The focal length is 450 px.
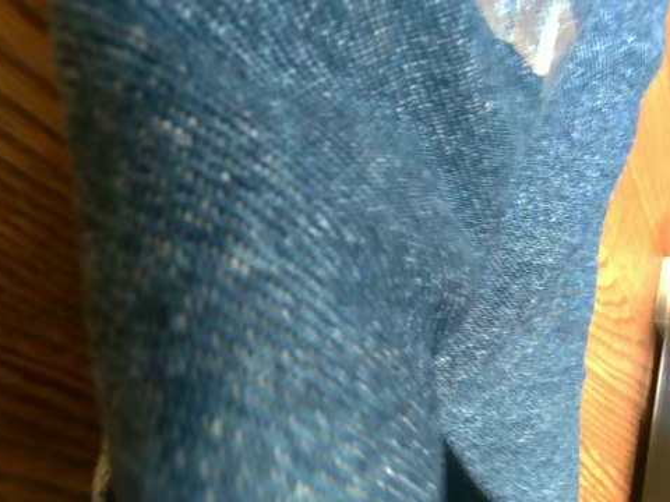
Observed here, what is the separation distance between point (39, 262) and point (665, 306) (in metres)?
0.511

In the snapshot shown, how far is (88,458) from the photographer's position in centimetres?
8.5

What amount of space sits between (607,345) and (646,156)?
6.96 inches

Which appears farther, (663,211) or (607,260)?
(663,211)

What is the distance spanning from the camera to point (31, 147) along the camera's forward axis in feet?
0.250

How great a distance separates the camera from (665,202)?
0.451 meters

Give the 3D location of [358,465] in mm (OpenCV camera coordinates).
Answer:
(3, 31, 65)

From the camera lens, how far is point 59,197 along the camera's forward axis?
0.262 feet

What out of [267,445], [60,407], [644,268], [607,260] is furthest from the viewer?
[644,268]

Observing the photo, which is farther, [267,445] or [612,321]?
[612,321]

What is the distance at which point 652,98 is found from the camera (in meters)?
0.406

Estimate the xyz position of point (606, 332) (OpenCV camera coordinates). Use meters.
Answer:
(0.190, 0.057, 0.324)

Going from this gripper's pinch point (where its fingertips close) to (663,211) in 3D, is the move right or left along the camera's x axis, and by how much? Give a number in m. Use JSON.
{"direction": "right", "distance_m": 0.325}

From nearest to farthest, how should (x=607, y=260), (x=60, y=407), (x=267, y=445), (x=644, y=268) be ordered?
(x=267, y=445) < (x=60, y=407) < (x=607, y=260) < (x=644, y=268)

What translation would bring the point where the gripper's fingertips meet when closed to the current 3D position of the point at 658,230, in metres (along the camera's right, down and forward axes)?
(0.308, -0.053, 0.340)

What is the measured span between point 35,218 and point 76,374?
0.030 metres

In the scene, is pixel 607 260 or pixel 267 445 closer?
pixel 267 445

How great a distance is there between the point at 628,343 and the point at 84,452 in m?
0.407

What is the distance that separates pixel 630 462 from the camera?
388 millimetres

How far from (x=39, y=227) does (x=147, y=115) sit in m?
0.032

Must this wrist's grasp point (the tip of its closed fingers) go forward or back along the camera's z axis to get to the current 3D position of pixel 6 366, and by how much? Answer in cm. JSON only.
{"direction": "back", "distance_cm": 2.0}

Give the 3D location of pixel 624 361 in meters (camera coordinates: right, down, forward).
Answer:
(0.228, 0.088, 0.364)

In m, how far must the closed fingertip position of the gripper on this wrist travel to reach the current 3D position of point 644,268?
0.408

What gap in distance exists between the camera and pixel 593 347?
30.4 cm

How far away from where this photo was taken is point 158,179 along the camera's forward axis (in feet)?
0.212

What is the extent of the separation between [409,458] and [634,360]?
0.403 m

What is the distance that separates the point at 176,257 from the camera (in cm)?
6.3
